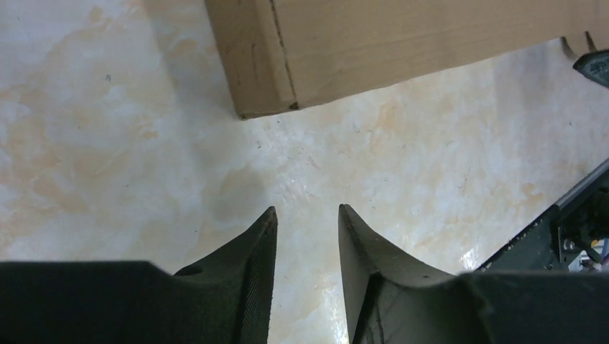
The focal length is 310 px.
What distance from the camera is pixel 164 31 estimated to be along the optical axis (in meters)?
0.14

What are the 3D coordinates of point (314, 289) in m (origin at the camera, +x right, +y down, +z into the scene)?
(0.003, 0.079, 0.208)

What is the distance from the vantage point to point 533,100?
313 mm

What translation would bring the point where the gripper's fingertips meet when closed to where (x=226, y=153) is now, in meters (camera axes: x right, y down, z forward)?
(-0.045, -0.029, 0.017)

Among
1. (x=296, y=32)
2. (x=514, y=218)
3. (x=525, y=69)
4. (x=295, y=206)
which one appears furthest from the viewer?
(x=514, y=218)

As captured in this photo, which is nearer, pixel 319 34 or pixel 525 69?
pixel 319 34

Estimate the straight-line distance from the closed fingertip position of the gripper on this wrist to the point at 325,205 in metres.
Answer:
0.06

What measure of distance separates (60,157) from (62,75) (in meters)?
0.03

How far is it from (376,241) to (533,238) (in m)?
0.34

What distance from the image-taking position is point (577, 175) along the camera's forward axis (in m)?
0.39

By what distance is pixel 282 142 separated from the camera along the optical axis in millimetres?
182

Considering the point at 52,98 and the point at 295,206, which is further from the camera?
the point at 295,206

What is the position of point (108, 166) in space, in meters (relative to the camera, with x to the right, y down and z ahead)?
(-0.092, -0.003, 0.140)

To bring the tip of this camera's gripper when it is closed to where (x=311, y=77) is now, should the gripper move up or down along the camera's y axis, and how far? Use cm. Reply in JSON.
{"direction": "up", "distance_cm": 5.5}

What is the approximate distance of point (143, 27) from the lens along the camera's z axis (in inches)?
5.51

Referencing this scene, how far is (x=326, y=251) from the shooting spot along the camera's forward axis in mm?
208

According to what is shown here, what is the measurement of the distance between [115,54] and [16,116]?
4.5 centimetres

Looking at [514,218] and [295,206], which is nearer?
[295,206]

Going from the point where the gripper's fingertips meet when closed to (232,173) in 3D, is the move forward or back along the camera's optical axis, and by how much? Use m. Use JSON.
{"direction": "forward", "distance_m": 0.020}

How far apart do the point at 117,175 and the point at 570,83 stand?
0.45m

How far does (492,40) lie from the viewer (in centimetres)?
17.6

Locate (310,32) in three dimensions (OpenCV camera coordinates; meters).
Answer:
(0.000, -0.052, 0.115)

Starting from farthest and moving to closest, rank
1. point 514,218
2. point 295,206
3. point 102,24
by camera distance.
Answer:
1. point 514,218
2. point 295,206
3. point 102,24

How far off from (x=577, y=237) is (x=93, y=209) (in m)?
0.49

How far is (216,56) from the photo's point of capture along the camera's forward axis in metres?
0.16

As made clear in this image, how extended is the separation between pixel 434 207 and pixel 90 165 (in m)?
0.24

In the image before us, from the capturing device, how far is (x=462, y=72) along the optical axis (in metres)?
0.25
